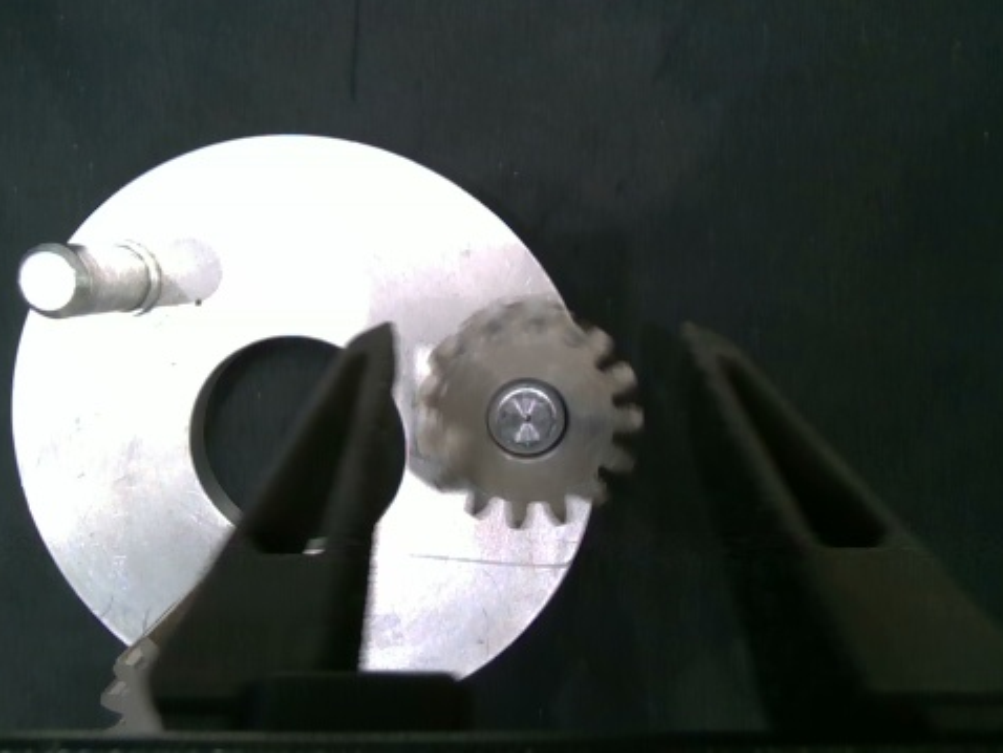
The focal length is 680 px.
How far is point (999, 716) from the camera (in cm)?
6.3
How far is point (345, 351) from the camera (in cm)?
11.5
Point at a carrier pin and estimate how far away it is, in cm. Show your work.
Pixel: (527, 416)
Edges: (487, 419), (567, 419)
Size in the image = 567 - 487 = 80 px
Actual size ≈ 1.3 cm
Depth = focal length * actual size / size in the image = 680 * 1.3 / 80 = 11.1 cm
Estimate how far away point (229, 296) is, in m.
0.154
